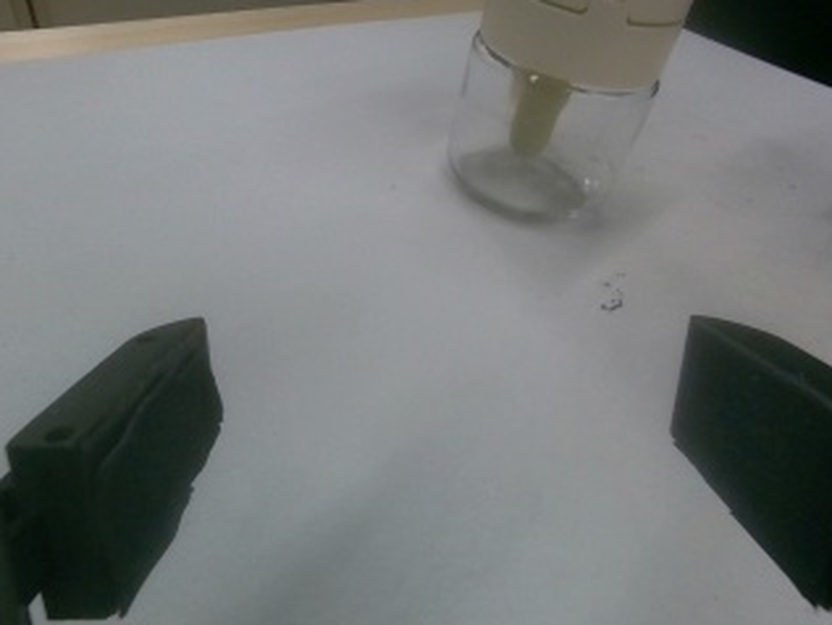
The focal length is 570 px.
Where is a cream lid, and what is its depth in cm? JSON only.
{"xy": [591, 40], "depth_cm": 21.0}
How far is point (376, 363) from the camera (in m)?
0.198
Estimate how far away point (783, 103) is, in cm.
45.2
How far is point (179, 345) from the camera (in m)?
0.083
